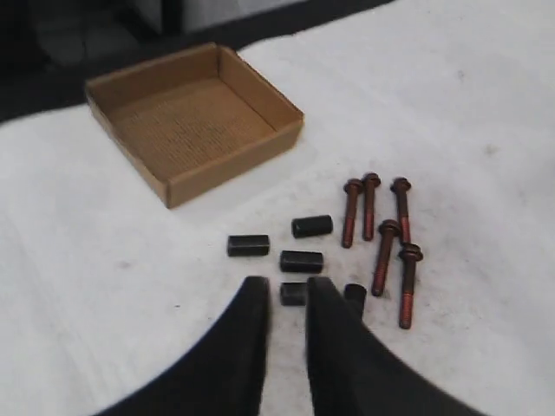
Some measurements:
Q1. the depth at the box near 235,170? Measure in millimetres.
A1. 404

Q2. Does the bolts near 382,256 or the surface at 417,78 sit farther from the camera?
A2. surface at 417,78

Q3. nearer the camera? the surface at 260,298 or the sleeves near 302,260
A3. surface at 260,298

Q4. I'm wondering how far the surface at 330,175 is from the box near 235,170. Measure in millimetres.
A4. 101

